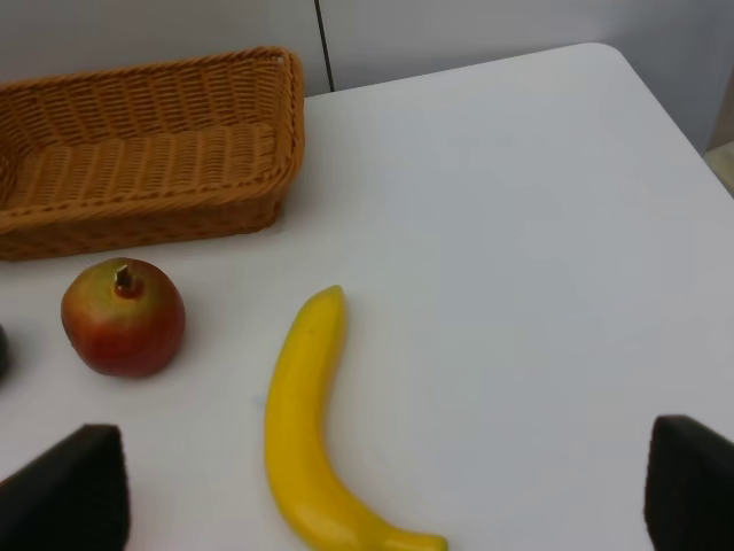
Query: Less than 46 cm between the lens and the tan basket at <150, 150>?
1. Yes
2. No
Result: 2
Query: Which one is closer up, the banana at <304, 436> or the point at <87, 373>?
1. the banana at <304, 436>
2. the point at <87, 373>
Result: 1
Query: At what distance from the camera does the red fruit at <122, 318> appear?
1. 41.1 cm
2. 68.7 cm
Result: 1
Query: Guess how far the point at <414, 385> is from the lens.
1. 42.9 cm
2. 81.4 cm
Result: 1
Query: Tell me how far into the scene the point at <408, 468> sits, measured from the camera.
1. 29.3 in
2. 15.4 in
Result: 2
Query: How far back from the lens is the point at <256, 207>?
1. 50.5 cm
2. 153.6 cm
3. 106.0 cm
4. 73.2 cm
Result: 1
